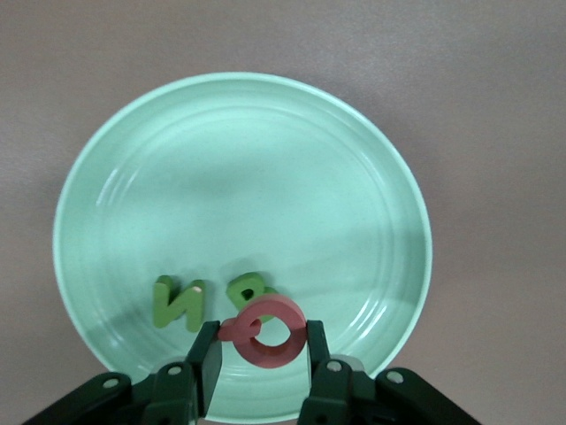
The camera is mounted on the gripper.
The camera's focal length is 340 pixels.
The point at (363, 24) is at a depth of 17.2 cm.
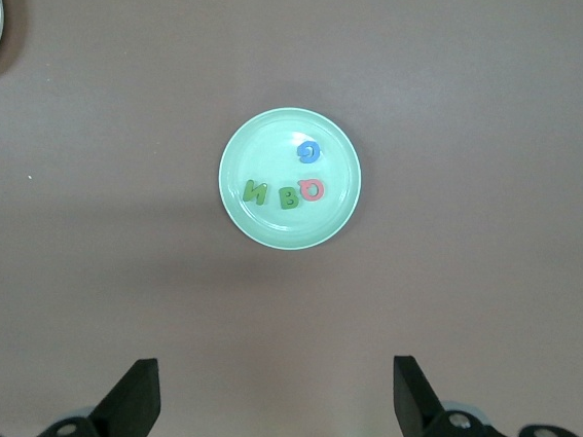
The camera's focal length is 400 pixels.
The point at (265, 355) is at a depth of 63.1 cm.
